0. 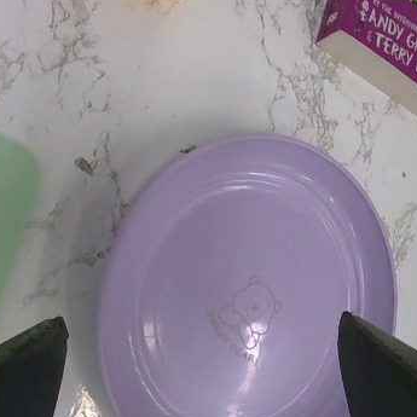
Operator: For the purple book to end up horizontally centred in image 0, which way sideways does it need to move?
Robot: left
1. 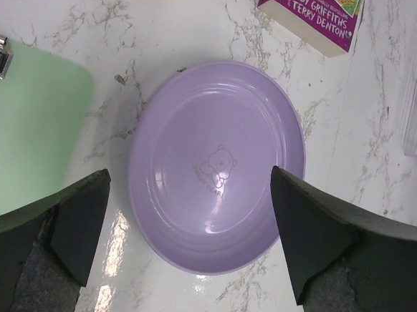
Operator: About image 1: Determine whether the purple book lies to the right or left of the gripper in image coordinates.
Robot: right
